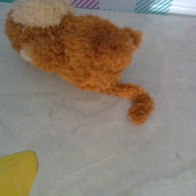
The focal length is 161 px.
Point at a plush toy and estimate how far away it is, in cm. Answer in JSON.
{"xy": [82, 53], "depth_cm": 18.1}
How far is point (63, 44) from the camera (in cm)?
18.6
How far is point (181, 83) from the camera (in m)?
0.280
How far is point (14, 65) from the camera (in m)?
0.249
